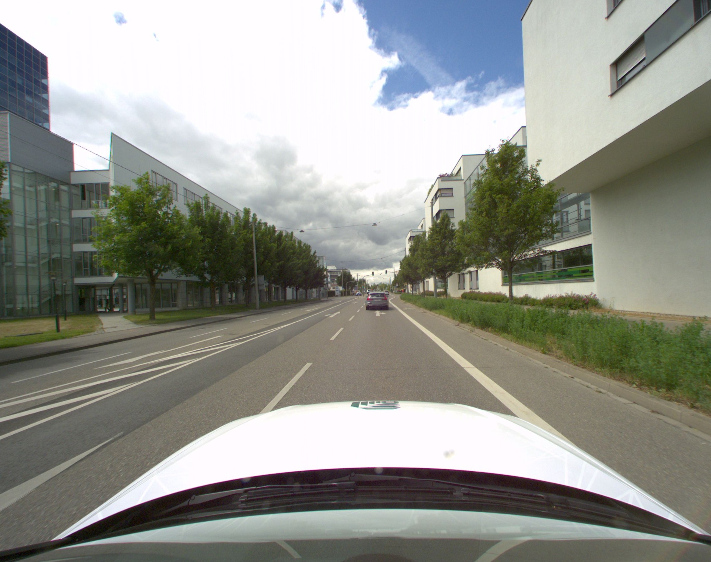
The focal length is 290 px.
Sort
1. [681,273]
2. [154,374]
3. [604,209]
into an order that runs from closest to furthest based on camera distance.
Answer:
[154,374] → [681,273] → [604,209]

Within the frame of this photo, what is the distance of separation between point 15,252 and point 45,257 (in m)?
1.94

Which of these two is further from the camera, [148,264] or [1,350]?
[148,264]

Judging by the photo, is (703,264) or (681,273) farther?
(681,273)

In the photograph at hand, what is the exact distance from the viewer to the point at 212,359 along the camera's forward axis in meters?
7.26

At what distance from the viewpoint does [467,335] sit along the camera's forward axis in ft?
29.6

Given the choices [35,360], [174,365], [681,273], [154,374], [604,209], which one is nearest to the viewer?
[154,374]

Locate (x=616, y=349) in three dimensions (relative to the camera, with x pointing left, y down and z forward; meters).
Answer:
(-4.30, 1.12, 4.54)

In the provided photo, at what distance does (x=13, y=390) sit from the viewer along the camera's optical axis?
584cm

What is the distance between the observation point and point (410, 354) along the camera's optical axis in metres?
6.71

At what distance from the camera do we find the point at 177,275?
91.1ft

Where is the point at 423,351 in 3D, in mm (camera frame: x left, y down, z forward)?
(-1686, 1718, 7022)

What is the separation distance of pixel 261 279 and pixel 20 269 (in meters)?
22.1

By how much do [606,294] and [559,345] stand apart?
1293cm

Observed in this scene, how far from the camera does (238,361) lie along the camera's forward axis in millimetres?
6854

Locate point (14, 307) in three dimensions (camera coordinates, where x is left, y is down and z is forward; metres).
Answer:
(31.14, 2.49, 28.44)

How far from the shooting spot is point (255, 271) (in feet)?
110

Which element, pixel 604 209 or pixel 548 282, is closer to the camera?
pixel 604 209

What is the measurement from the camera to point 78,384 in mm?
5902

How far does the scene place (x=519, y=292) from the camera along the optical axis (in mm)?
24531

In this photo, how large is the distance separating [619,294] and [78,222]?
51101mm

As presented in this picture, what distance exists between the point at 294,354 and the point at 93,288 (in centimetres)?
4346

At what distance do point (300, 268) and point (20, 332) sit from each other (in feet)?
123
